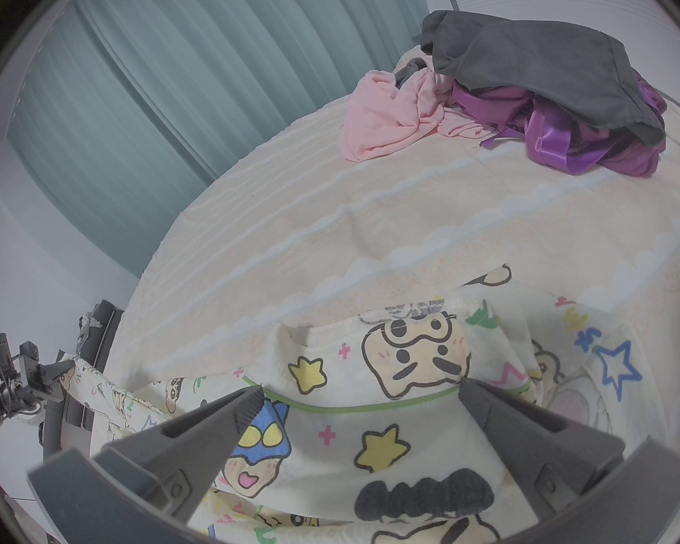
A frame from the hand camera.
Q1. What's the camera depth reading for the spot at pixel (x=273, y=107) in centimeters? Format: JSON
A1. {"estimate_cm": 102}

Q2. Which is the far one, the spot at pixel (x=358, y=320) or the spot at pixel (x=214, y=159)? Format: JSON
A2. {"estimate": "spot at pixel (x=214, y=159)"}

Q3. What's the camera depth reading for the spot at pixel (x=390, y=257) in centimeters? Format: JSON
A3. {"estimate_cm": 13}

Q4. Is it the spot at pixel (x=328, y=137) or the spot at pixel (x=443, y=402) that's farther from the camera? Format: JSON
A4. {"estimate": "spot at pixel (x=328, y=137)"}

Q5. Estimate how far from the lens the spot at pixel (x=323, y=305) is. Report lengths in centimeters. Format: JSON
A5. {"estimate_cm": 14}

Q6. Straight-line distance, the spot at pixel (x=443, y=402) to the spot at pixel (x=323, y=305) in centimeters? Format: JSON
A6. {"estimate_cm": 9}

